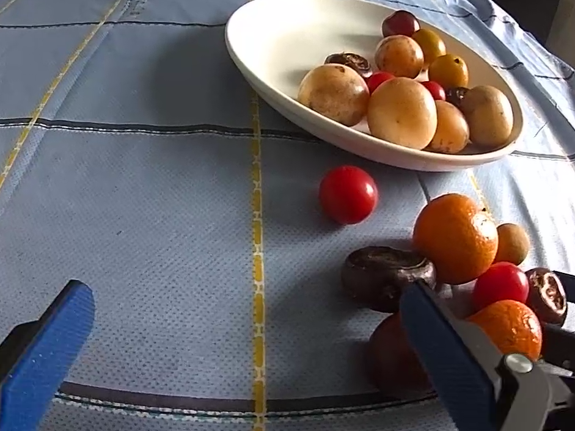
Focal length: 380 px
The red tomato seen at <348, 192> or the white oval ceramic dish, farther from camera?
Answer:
white oval ceramic dish
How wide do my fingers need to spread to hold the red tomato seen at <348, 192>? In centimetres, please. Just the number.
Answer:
3
